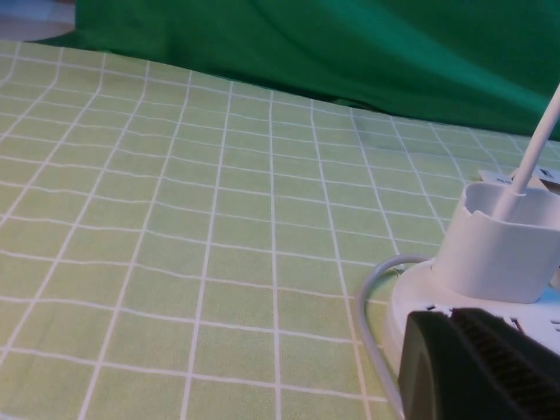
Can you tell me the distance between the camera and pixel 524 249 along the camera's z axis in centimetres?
31.2

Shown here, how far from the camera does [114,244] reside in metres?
0.373

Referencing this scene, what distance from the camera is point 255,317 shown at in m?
0.334

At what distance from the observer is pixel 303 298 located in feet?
1.166

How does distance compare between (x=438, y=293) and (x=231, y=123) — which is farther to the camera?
(x=231, y=123)

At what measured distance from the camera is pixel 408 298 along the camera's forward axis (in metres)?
0.327

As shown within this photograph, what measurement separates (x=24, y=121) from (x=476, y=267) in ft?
1.401

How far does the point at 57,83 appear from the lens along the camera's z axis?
0.590 meters

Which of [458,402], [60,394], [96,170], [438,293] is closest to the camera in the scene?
[458,402]

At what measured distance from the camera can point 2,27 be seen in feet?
2.327

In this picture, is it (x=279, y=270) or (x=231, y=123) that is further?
(x=231, y=123)

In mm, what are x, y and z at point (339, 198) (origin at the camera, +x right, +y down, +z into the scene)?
(53, -11, 472)

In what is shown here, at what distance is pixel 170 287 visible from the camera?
0.344 metres

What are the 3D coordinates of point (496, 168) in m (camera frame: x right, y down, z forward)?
(0.224, -0.043, 0.567)

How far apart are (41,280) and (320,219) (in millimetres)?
220

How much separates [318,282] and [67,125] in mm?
305

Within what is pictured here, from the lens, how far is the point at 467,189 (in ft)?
1.063

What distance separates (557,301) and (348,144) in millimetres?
277

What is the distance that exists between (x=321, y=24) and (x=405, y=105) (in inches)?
5.48

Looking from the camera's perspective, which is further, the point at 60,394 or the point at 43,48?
the point at 43,48

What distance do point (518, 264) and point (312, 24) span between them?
407 millimetres

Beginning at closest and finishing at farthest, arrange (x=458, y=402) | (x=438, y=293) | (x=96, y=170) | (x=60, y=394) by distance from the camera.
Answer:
(x=458, y=402) → (x=60, y=394) → (x=438, y=293) → (x=96, y=170)

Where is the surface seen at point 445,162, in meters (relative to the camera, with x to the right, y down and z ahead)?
(0.172, -0.050, 0.563)
